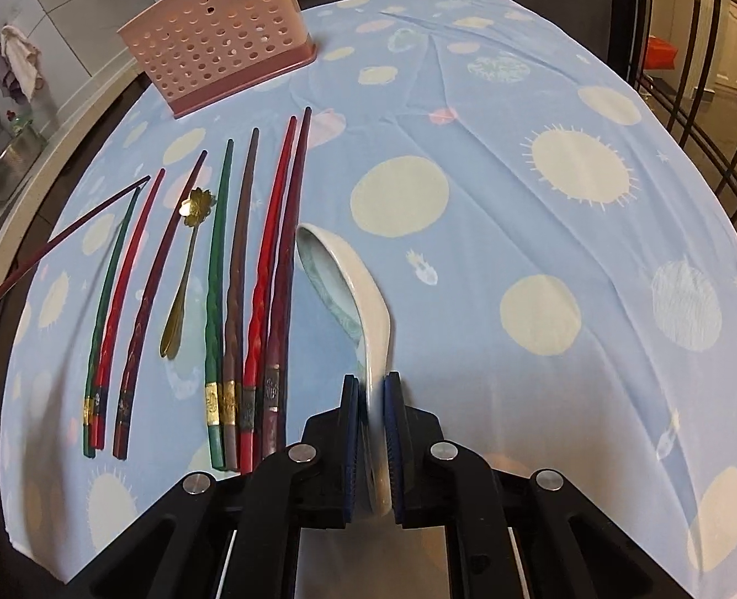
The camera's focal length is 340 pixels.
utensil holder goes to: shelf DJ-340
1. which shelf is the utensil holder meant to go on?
it should go on shelf DJ-340.
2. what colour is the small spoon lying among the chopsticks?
gold
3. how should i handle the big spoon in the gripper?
hold it firmly by the handle and set it down gently so it doesn't chip.
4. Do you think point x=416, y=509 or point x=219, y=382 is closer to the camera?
Point x=416, y=509.
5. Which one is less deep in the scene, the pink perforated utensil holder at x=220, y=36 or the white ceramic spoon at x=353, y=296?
The white ceramic spoon.
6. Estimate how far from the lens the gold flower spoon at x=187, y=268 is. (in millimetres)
About 187 millimetres.
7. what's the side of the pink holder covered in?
rows of small holes
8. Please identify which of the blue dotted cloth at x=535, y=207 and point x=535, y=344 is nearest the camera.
Point x=535, y=344.
